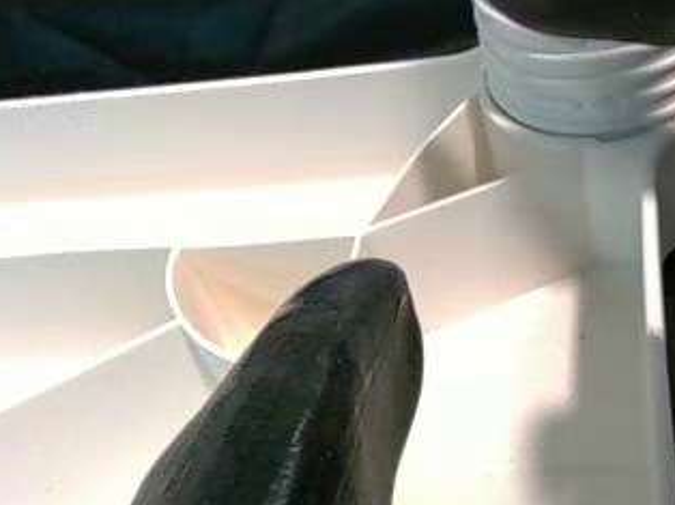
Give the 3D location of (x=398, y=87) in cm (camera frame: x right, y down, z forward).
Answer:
(1.4, -3.7, 19.3)

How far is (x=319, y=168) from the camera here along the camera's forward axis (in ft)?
0.703

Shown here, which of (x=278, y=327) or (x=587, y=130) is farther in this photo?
(x=587, y=130)

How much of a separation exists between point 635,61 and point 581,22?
0.044ft

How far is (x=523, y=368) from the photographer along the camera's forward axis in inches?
6.44

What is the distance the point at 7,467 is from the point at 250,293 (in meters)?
0.052

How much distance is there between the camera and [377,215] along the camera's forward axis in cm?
16.7

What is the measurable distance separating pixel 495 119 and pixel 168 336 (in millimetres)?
73

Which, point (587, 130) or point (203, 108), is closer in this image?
point (587, 130)

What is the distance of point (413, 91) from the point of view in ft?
0.632

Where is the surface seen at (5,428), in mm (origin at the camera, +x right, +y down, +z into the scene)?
(-58, 31, 170)

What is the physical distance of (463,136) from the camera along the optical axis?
0.590 ft

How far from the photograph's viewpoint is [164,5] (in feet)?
0.851

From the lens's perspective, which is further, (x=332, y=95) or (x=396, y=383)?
(x=332, y=95)

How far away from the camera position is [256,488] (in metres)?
0.065

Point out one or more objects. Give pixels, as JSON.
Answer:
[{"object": "screw thread", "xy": [607, 84]}]

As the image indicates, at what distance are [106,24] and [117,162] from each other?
0.061 metres

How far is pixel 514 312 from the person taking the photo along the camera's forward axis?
0.575ft
